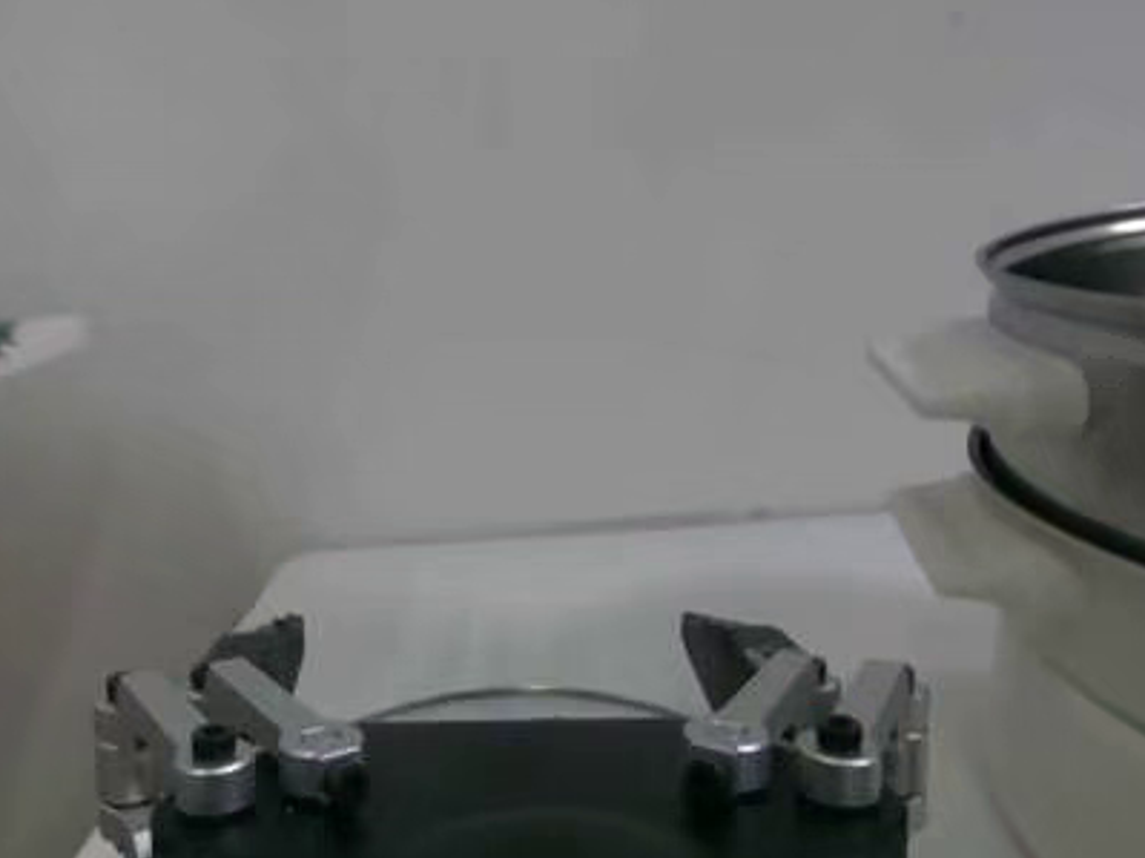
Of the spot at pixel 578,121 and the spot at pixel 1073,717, the spot at pixel 578,121 is higher.
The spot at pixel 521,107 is thirty centimetres above the table.
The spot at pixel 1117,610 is thirteen centimetres above the table.
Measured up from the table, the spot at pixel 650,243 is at twenty centimetres.
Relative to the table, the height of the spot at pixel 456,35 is thirty-six centimetres.
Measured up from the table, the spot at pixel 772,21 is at thirty-four centimetres.
